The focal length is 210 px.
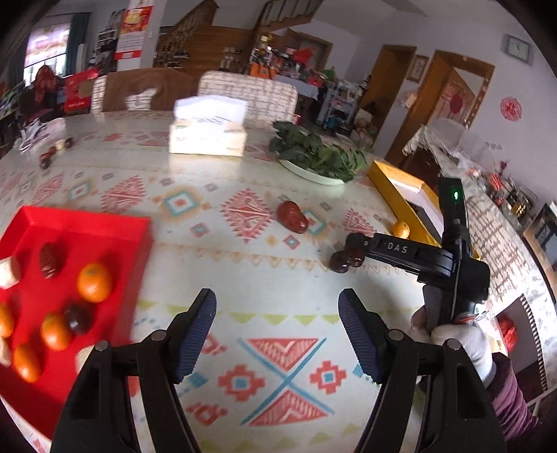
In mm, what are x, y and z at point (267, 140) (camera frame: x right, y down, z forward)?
(-24, -232, 490)

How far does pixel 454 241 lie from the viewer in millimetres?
141

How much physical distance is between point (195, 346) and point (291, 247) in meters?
0.19

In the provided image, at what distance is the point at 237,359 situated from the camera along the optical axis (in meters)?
0.15

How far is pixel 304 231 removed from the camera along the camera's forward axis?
0.906 feet

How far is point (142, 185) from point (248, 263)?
201 millimetres

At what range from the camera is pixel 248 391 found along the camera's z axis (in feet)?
0.45

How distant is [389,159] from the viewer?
2507 mm

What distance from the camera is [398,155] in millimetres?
2320

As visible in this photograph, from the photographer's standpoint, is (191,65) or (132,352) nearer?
(132,352)

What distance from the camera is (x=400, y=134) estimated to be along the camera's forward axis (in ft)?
7.43

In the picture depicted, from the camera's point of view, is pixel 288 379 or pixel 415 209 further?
pixel 415 209

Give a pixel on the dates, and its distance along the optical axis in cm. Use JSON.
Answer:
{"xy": [339, 261], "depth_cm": 23.9}

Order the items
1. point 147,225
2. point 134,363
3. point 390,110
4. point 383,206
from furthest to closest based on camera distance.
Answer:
point 390,110 > point 383,206 > point 147,225 > point 134,363

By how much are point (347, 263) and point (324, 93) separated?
13.609 feet

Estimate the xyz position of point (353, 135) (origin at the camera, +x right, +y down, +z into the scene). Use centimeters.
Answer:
(128.8, -170.1, 322.3)

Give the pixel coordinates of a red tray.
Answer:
[87, 237]

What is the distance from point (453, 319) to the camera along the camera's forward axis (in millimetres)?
134

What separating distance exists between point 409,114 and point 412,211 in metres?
2.67
